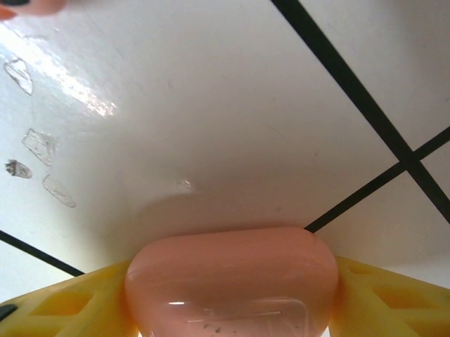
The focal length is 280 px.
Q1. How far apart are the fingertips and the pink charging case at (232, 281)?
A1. 2.5 centimeters

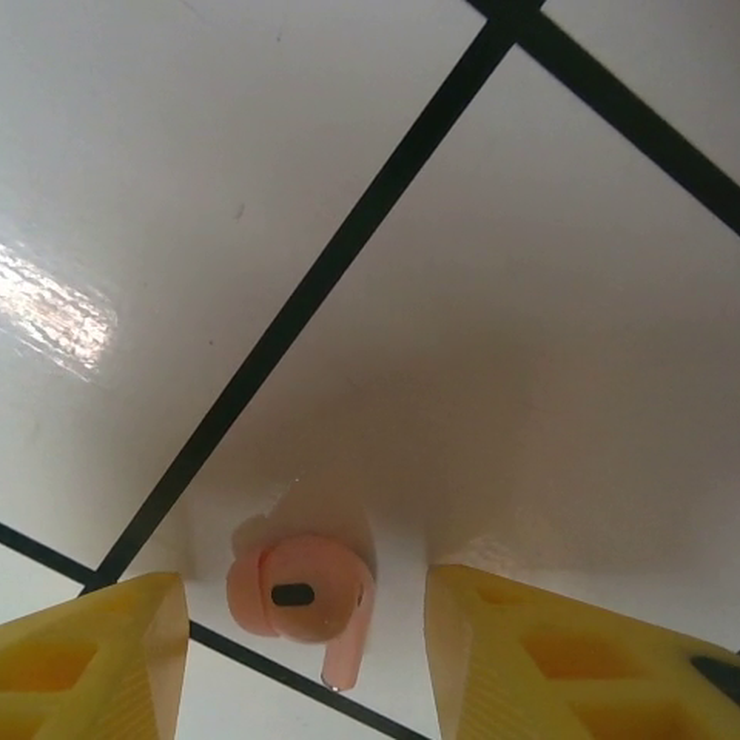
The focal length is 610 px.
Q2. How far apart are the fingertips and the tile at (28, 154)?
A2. 7.3 centimeters

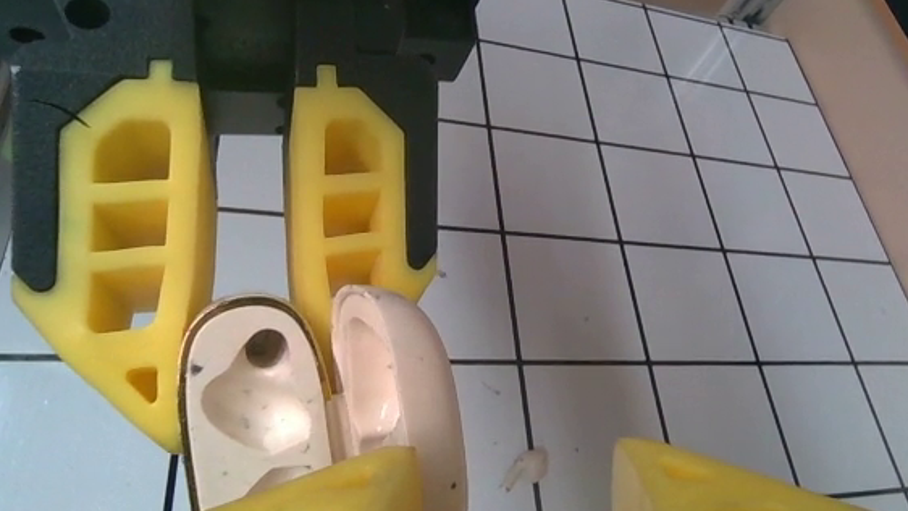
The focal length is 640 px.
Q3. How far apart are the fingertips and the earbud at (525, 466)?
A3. 31.2 centimeters

